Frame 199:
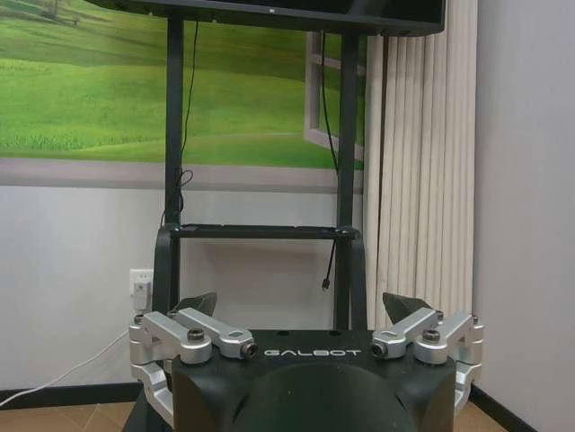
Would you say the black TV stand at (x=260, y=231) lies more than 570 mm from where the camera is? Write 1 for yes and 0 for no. 1
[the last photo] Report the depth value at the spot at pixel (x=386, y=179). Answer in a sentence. Relative to the camera, the spot at pixel (x=386, y=179) sits at a depth of 1116 mm.
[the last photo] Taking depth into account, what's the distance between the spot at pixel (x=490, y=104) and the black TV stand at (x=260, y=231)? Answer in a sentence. Measured point to point, the spot at pixel (x=490, y=104) and the black TV stand at (x=260, y=231) are 870 mm apart.
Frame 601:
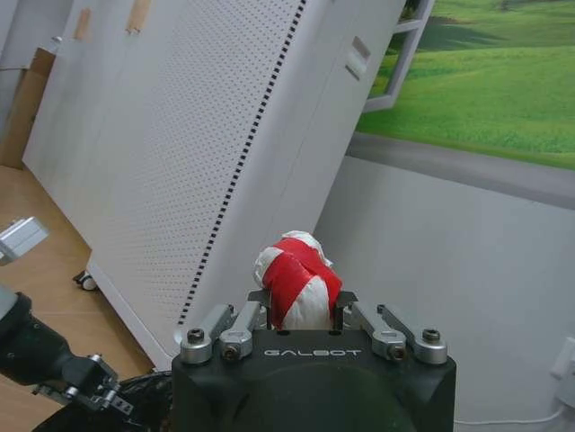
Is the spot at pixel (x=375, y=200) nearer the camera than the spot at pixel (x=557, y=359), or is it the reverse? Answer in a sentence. Depth-wise, of the spot at pixel (x=375, y=200) and the spot at pixel (x=557, y=359), the nearer is the spot at pixel (x=557, y=359).
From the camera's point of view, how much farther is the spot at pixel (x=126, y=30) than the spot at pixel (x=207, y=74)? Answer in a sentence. The additional distance from the camera to the spot at pixel (x=126, y=30), beyond the spot at pixel (x=207, y=74), is 564 mm.
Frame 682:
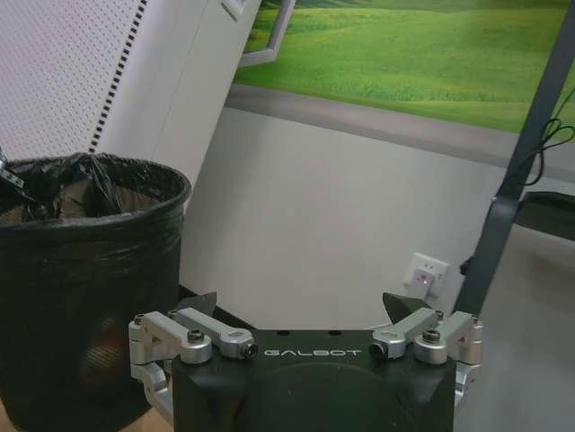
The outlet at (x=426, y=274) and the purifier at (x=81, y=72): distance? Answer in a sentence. As the crow flies, the outlet at (x=426, y=274) to the purifier at (x=81, y=72) is 874 mm.
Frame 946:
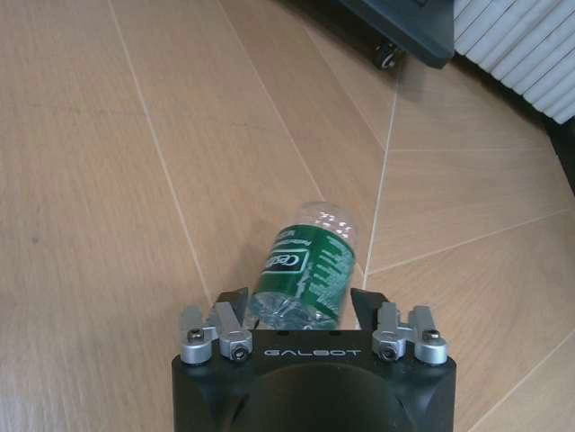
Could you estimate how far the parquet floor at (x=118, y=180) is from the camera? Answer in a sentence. From the viewpoint of this photo, the parquet floor at (x=118, y=180) is 267 mm away.
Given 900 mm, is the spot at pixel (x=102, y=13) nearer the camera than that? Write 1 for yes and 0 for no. 1
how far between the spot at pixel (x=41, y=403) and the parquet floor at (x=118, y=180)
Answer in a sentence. Going straight from the spot at pixel (x=41, y=403) to the parquet floor at (x=118, y=180) covers 152 mm.
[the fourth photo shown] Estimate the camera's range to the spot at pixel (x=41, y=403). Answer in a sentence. The image puts the spot at pixel (x=41, y=403) at a depth of 181 mm.
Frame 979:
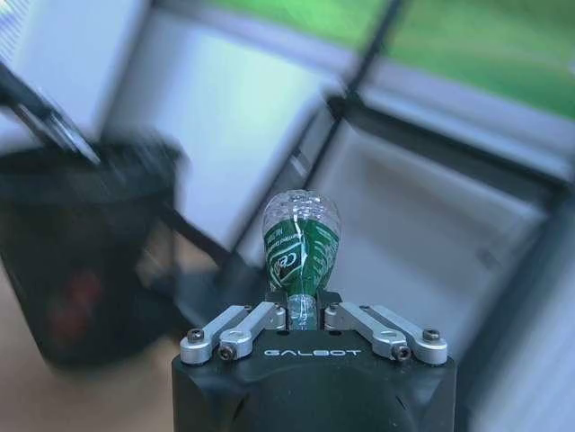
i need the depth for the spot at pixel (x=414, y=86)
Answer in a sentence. From the lens, the spot at pixel (x=414, y=86) is about 875 mm away.
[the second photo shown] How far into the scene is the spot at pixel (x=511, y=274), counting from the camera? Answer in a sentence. The depth of the spot at pixel (x=511, y=274) is 817 mm.
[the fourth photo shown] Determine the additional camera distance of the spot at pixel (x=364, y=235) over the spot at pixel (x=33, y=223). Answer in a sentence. The spot at pixel (x=364, y=235) is more remote from the camera than the spot at pixel (x=33, y=223) by 146 mm.
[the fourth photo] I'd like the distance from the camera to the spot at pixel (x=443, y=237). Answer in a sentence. The camera is separated from the spot at pixel (x=443, y=237) by 446 mm.
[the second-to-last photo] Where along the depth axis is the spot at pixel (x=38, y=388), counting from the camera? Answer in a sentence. Looking through the camera, the spot at pixel (x=38, y=388) is about 183 mm away.
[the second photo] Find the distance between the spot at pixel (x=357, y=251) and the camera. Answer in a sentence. Seen from the camera, the spot at pixel (x=357, y=251) lies at a depth of 1101 mm.
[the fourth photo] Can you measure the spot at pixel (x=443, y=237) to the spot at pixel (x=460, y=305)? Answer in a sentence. Measured point to point, the spot at pixel (x=443, y=237) and the spot at pixel (x=460, y=305) are 93 mm apart.
